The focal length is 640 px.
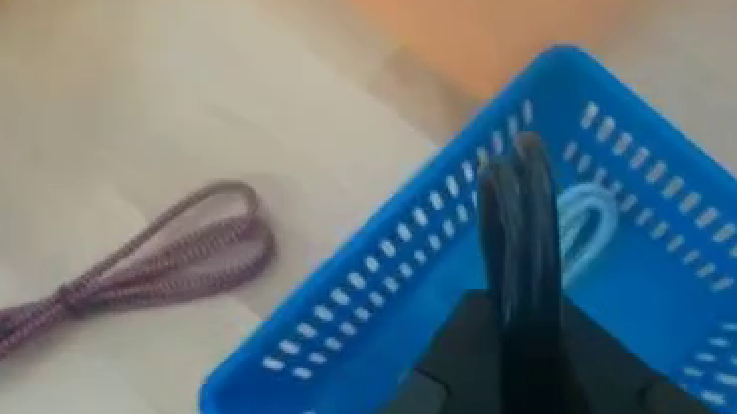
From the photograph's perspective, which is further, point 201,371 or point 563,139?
point 201,371

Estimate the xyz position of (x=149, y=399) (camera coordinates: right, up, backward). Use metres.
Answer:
(-0.077, -0.068, -0.238)

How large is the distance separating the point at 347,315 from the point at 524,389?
125mm

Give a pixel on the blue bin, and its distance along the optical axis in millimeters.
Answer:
[698,274], 211 millimeters

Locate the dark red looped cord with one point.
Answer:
(64, 298)

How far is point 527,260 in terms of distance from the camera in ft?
0.265

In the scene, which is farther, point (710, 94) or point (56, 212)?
point (56, 212)

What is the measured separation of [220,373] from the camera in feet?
0.585

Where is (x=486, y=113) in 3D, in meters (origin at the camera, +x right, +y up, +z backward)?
(0.035, 0.028, -0.190)

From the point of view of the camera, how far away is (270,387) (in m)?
0.198

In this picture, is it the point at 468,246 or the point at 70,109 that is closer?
the point at 468,246

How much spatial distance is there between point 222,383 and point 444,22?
0.165 meters

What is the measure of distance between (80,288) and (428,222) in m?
0.133

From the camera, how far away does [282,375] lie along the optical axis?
7.89 inches

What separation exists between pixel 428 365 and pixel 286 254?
0.173 metres

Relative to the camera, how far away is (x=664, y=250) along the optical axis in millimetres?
217

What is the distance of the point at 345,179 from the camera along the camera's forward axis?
0.822 feet

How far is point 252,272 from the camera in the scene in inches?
9.55

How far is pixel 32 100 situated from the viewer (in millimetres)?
281
